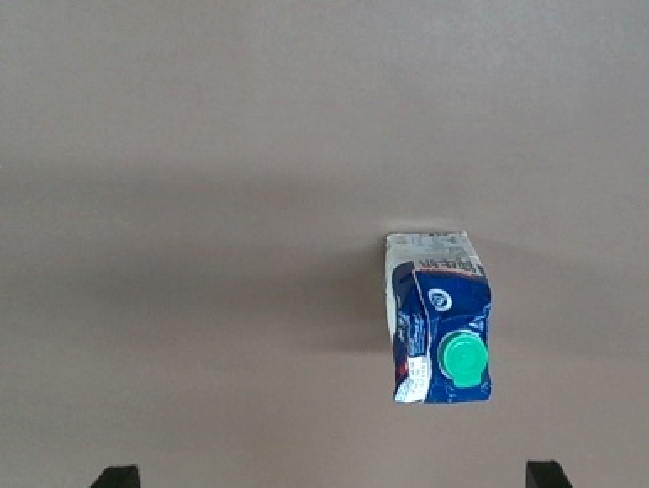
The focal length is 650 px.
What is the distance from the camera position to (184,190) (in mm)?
609

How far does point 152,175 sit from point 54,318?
0.571 ft

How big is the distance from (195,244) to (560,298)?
348 mm

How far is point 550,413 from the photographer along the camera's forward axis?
2.077 feet

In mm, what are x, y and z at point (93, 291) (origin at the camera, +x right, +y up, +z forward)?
(-219, -46, 639)

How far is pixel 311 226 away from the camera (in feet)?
1.991

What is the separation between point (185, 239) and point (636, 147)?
0.422 metres

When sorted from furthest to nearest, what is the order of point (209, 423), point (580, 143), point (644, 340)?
point (209, 423) → point (644, 340) → point (580, 143)

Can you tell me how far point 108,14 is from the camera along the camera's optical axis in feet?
1.894

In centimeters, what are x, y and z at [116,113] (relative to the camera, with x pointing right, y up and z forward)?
(-18.5, 11.7, 59.7)

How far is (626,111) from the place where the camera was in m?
0.559

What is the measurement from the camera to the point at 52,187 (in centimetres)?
61.8

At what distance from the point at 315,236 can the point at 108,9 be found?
0.268 metres

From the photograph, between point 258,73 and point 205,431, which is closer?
point 258,73

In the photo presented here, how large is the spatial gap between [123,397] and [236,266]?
0.180 metres

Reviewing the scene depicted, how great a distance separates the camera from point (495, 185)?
0.585 m

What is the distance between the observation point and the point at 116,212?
619 mm

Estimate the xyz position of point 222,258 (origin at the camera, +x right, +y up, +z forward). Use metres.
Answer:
(-0.094, -0.013, 0.621)

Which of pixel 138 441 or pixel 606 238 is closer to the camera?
pixel 606 238

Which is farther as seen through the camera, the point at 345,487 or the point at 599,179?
the point at 345,487

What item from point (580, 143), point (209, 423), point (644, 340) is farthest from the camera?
point (209, 423)

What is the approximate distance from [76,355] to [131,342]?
58mm

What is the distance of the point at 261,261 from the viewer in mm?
619
